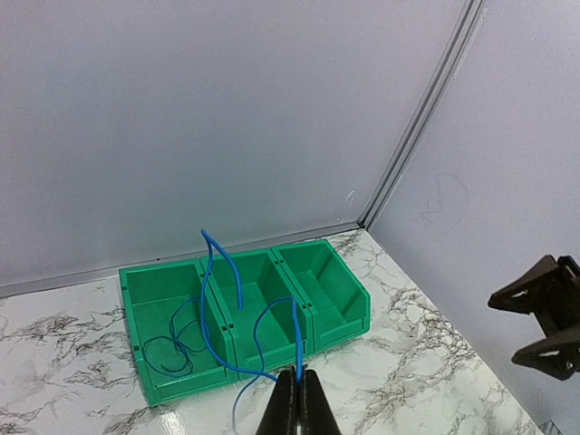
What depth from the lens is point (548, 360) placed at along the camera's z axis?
0.176 meters

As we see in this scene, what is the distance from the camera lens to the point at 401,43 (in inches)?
18.95

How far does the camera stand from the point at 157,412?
310mm

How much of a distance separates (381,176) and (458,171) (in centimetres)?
19.8

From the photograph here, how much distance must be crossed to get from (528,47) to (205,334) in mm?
778

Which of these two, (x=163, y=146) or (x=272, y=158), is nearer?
(x=163, y=146)

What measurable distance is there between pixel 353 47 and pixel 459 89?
297 millimetres

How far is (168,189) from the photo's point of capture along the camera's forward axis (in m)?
0.438

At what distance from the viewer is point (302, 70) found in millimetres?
425

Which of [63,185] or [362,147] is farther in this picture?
[362,147]

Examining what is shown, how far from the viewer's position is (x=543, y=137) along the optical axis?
17.31 inches

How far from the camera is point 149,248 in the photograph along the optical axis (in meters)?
0.490

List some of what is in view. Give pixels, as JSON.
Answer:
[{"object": "thin blue cable", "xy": [297, 341]}]

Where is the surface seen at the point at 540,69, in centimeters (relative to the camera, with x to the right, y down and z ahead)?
(47.7, -30.1, 41.1)

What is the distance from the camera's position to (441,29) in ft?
1.643

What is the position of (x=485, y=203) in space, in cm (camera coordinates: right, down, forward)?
(40.2, -4.3, 56.5)

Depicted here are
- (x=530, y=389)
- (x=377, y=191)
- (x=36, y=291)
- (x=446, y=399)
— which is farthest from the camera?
(x=377, y=191)

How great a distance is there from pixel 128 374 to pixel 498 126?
0.778 m
